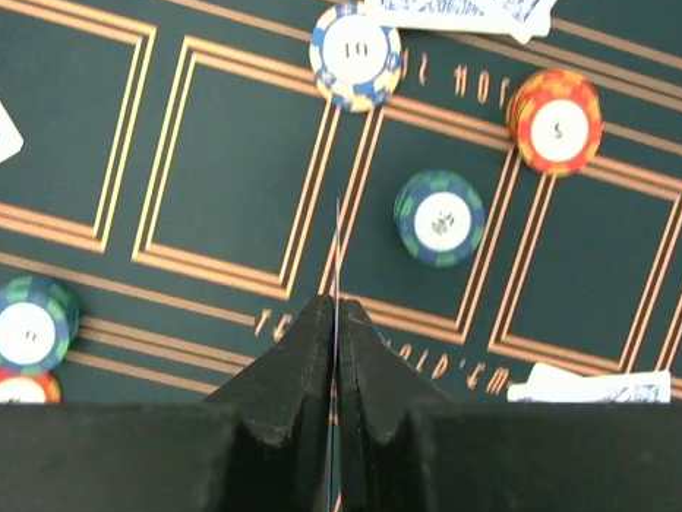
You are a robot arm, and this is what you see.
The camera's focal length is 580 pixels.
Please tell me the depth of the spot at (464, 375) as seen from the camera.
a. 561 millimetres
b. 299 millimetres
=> b
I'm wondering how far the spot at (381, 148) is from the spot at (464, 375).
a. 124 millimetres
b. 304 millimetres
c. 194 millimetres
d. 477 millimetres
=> a
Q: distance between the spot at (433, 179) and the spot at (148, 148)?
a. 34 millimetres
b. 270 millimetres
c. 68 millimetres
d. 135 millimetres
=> d
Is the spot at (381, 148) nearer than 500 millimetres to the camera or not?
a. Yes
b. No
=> a
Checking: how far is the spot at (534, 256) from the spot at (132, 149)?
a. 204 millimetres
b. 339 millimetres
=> a
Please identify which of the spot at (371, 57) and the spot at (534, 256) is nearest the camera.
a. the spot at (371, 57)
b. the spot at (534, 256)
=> a
